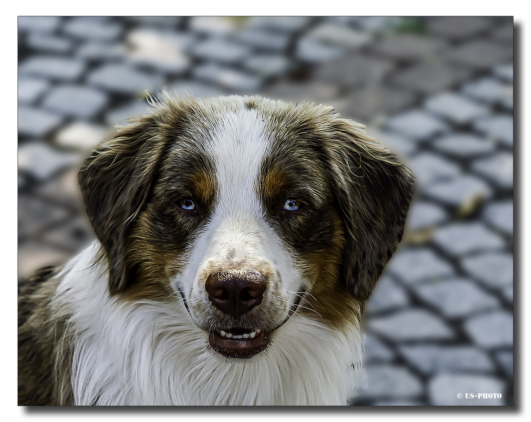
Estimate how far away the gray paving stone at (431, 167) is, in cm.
330.7
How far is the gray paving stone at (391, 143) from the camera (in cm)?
327.7
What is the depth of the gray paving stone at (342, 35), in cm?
309.8
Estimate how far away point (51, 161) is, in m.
3.07
